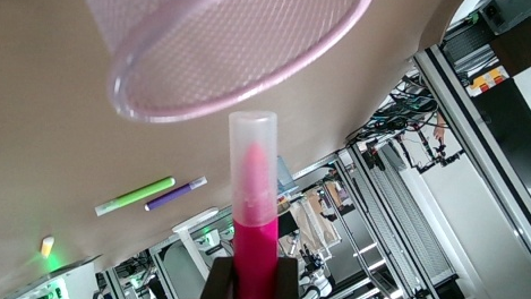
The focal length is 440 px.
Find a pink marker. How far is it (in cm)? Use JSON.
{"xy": [254, 154], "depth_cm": 13.2}
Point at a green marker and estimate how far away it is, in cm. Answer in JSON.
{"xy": [148, 190], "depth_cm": 72.5}
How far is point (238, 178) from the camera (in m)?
0.136
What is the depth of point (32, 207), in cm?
52.7
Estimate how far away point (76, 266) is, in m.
1.243
